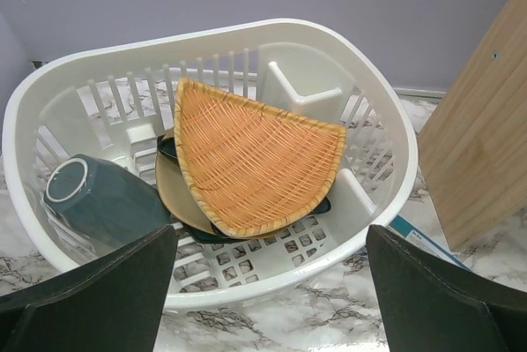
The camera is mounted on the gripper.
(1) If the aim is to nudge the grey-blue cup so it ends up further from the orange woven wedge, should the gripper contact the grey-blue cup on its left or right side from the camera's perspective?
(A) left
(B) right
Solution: B
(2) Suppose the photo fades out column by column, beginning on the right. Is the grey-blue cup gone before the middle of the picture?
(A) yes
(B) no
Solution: B
